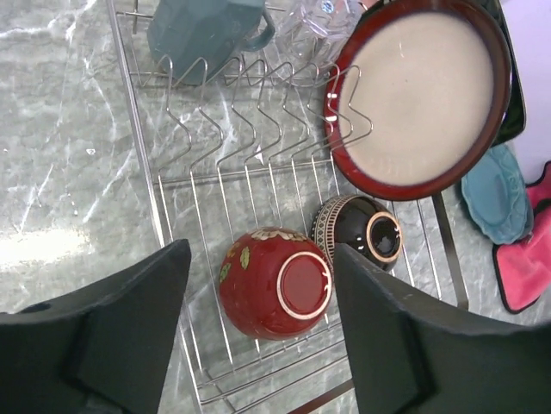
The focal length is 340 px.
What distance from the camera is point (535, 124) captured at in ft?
2.25

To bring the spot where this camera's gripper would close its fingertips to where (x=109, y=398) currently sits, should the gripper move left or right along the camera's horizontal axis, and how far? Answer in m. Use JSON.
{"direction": "left", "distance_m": 0.034}

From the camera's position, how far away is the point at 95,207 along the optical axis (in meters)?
0.31

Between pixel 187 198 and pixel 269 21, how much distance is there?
19.7 cm

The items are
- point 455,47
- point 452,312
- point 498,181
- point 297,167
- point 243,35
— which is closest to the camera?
point 452,312

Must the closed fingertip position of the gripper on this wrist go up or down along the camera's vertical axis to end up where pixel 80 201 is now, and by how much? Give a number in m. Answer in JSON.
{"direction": "up", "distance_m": 0.025}

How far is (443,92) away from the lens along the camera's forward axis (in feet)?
1.04

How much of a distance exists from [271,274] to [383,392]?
0.21 m

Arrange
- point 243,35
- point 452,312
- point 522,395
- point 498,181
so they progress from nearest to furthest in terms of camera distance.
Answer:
point 522,395
point 452,312
point 243,35
point 498,181

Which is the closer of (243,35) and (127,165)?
(243,35)

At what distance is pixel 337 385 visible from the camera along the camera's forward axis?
0.41m

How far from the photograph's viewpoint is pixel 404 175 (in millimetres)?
339

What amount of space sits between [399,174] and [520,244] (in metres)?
0.43

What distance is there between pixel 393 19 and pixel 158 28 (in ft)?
0.78

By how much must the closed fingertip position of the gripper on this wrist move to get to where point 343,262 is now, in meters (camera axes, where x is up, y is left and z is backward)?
(-0.003, -0.033, 0.016)

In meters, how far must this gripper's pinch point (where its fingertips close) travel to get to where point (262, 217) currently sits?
0.24

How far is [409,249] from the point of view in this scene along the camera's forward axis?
1.641 feet

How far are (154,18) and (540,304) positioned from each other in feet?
2.64

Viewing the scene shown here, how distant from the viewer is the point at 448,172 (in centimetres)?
29.9

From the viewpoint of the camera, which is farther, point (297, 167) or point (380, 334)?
point (297, 167)

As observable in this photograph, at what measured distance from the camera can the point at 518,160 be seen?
714 millimetres

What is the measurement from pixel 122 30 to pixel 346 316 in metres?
0.37

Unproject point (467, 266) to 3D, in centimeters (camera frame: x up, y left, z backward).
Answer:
(-9.7, -32.5, -56.1)

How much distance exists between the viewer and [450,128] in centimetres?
30.8

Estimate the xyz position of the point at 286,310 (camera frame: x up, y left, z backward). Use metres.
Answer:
(-0.086, -0.010, -0.287)

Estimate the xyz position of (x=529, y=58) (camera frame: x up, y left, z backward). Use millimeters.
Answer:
(309, -522, -684)

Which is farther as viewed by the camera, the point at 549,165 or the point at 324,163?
the point at 549,165
